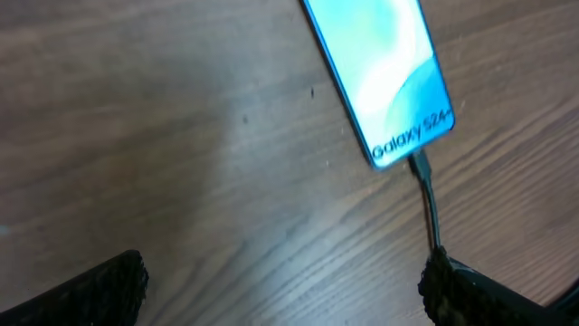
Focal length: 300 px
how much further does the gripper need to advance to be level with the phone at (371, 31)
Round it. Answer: Around 14 centimeters forward.
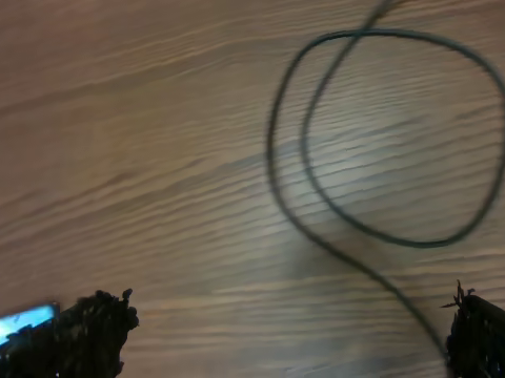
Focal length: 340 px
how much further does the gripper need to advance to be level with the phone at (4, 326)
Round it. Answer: Around 16 centimeters forward.
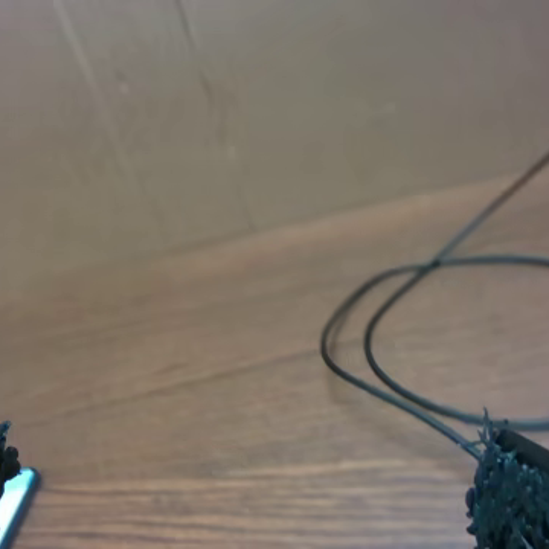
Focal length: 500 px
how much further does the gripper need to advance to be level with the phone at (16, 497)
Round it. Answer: Around 18 centimeters forward.
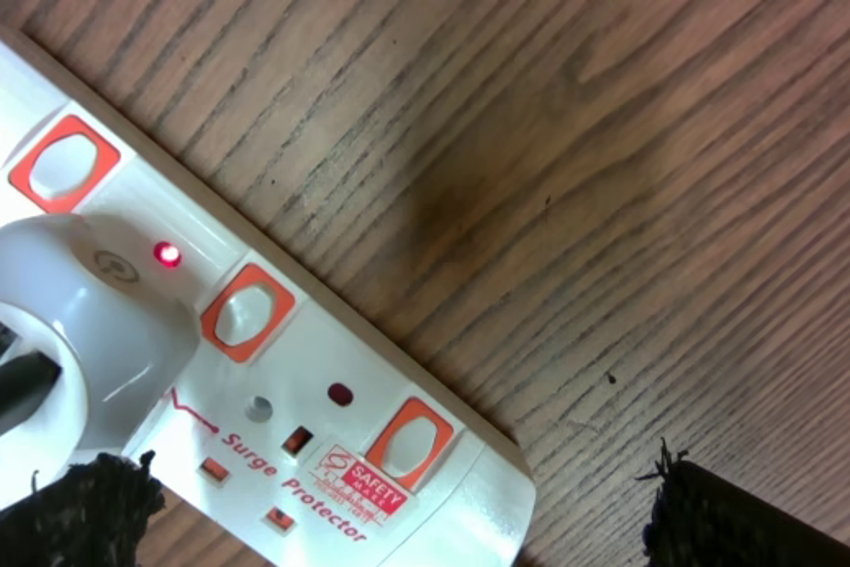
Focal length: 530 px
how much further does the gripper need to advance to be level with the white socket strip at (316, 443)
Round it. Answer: Around 4 centimeters forward.
